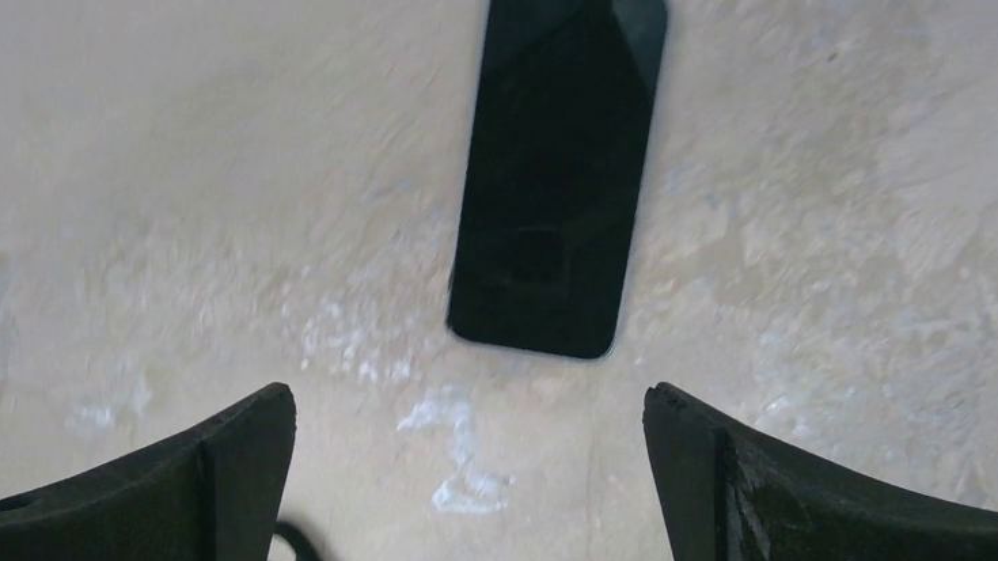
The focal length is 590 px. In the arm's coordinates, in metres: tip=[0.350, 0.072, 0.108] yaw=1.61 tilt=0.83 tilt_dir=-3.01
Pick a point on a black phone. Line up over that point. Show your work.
Black phone: at (570, 61)
Where the gripper would land: (496, 355)
Offset right in the image ≈ 0.030 m
Offset up in the image ≈ 0.118 m
Image right, in the arm's axes = (cos(yaw), sin(yaw)) = (cos(1.61), sin(1.61)) = (-0.039, 0.999)
Image up, in the arm's axes = (-sin(yaw), cos(yaw)) = (-0.999, -0.039)
Move = offset right × image right + offset up × image up = 0.030 × (-0.039, 0.999) + 0.118 × (-0.999, -0.039) = (-0.119, 0.025) m
Goal = tip + move = (0.350, 0.072) + (-0.119, 0.025) = (0.231, 0.097) m
Length of the move = √((-0.119)² + 0.025²) = 0.122 m
Lined up before moving (within 0.02 m)? 0.122 ≥ 0.02, so no
